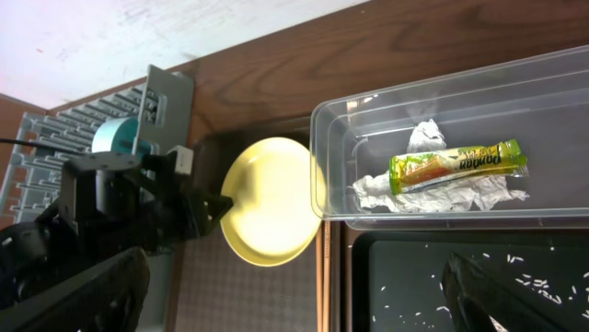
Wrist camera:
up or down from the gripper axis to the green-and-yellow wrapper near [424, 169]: Down
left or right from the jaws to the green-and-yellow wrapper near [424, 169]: Right
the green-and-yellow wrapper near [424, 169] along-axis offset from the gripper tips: 0.228 m
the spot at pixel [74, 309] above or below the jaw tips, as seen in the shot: Below
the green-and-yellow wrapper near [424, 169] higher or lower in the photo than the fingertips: Higher
